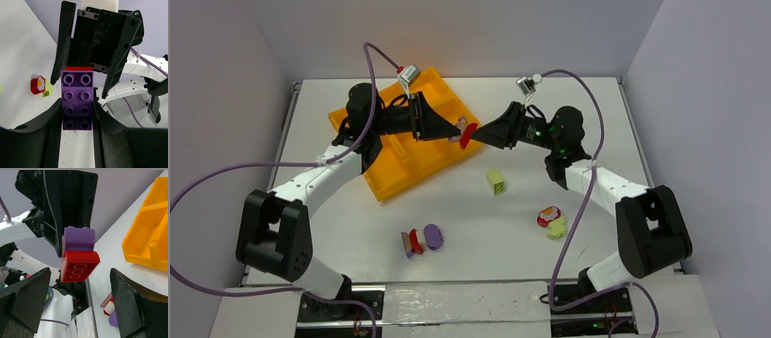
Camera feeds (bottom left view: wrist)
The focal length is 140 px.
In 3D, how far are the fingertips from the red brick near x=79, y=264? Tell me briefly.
The gap between the jaw tips and the red brick near x=79, y=264 is about 2.1 cm.

